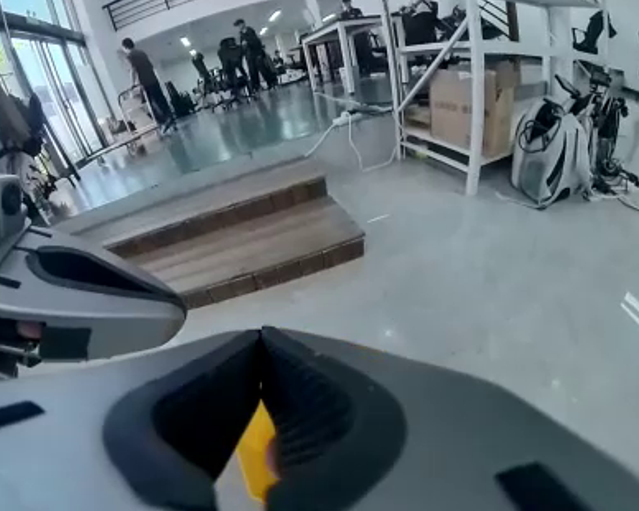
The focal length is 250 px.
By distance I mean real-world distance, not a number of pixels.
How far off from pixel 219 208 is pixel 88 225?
3.075ft

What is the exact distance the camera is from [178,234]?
1.006 metres

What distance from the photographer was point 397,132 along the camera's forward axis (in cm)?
144.2

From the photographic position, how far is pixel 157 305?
0.120 meters

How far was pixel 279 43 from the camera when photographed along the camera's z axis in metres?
4.839

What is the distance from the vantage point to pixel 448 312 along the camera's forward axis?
2.410ft

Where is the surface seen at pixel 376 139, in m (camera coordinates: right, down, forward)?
(0.368, -0.689, 1.425)

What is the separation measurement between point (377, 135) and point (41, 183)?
9.364 feet

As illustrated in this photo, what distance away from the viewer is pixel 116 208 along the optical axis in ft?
3.602

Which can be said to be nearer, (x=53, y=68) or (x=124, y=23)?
(x=53, y=68)

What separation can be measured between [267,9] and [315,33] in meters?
4.116

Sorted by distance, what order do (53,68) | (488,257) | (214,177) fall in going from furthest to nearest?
(53,68)
(214,177)
(488,257)

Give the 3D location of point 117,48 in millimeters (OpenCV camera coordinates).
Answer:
(-4619, -4853, 3348)

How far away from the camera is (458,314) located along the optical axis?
0.723 meters

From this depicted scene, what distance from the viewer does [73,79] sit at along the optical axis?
7.551 ft

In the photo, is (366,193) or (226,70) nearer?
(366,193)

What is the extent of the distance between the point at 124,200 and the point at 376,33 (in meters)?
5.517

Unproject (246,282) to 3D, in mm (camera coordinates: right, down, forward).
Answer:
(-253, 101, 855)

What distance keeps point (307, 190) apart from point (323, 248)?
0.344 m

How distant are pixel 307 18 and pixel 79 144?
6054 millimetres

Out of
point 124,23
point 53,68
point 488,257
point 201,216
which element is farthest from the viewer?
point 124,23

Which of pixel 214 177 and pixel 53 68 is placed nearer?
pixel 214 177

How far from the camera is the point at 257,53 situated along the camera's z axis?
351.1cm
